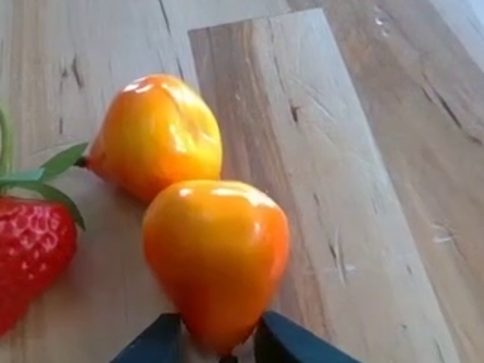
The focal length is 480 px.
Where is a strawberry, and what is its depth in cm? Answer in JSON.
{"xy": [2, 259], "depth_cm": 9.9}
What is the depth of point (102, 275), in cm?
12.1
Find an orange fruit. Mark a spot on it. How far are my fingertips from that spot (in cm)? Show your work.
Where the fingertips would meet: at (226, 327), depth ≈ 10.9 cm
Orange fruit: at (156, 132), depth ≈ 10.7 cm
Ahead = object depth − fingertip depth = 10.7 − 10.9 = -0.2 cm
Right of the fingertips ≈ -1.6 cm
Down from the fingertips ≈ -4.4 cm
Distance = √(ahead² + right² + down²) = √((-0.2)² + (-1.6)² + (-4.4)²) = 4.7 cm
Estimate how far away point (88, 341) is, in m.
0.115
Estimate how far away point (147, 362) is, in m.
0.078
